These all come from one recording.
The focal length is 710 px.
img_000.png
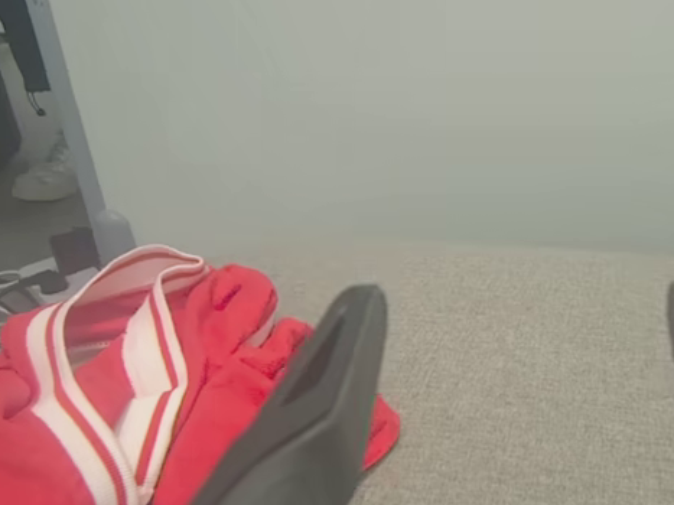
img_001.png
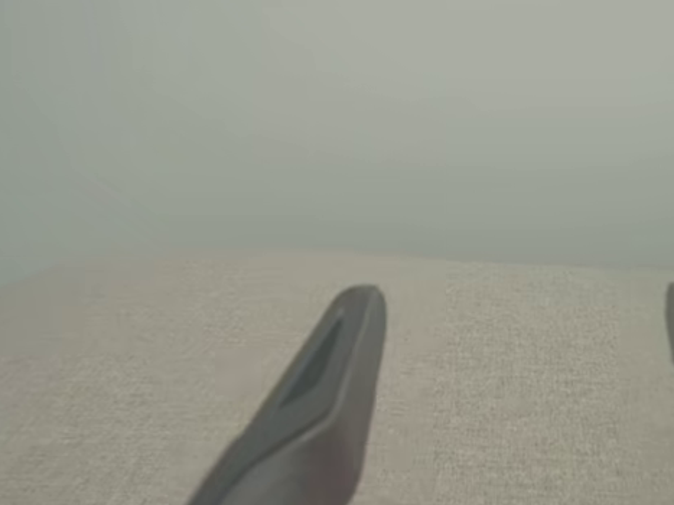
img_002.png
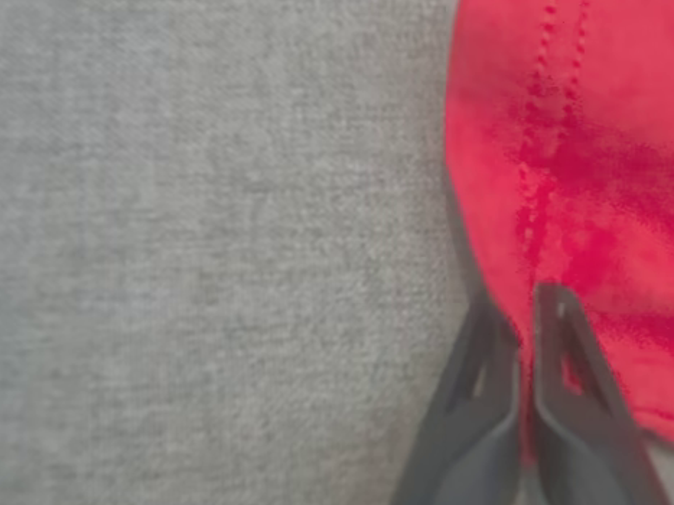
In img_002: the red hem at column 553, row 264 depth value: 9.9 cm
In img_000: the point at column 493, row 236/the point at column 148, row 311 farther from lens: The point at column 493, row 236
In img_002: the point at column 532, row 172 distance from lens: 10.1 cm
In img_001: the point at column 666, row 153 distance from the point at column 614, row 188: 6.1 cm
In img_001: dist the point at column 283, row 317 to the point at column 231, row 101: 37.8 cm
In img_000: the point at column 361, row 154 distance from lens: 77.0 cm
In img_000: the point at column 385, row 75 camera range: 71.9 cm
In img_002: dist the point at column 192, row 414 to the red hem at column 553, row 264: 5.2 cm
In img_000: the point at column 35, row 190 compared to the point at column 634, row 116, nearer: The point at column 634, row 116
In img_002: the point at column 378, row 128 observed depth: 11.1 cm
